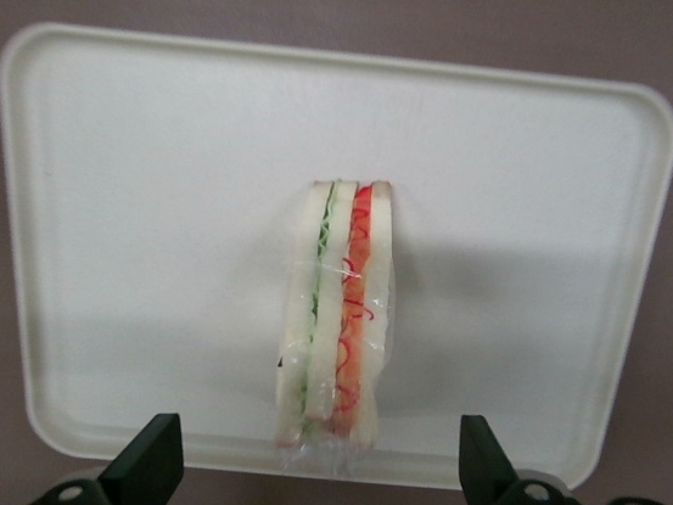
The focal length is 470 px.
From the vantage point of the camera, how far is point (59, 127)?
11.06 inches

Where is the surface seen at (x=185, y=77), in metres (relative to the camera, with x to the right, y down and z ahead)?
(-0.084, -0.098, 0.272)

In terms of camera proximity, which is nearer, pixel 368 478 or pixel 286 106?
pixel 286 106

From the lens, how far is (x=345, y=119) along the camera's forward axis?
0.27 metres

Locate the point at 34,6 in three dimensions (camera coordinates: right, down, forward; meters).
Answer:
(-0.164, -0.133, 0.270)

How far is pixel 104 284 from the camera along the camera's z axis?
300 millimetres

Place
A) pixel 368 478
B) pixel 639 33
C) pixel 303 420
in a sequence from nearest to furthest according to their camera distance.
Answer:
pixel 303 420 < pixel 639 33 < pixel 368 478

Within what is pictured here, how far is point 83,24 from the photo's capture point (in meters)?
0.27

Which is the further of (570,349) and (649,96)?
(570,349)

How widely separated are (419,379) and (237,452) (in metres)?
0.13

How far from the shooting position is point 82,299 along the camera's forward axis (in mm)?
303

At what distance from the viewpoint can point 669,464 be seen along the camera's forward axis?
307 mm

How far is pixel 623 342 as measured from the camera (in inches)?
11.35

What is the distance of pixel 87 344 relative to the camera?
309 millimetres

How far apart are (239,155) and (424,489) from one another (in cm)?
25.6

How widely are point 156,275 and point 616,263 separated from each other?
11.14 inches

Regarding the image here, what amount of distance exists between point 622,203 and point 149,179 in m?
0.28

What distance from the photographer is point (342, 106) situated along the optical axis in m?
0.27

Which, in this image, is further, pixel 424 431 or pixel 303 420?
pixel 424 431

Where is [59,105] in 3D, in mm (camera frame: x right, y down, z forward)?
(-157, -83, 278)

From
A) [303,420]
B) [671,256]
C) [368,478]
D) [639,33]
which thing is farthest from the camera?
[368,478]

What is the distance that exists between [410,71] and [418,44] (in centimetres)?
1.4

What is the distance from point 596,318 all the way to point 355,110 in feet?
0.64
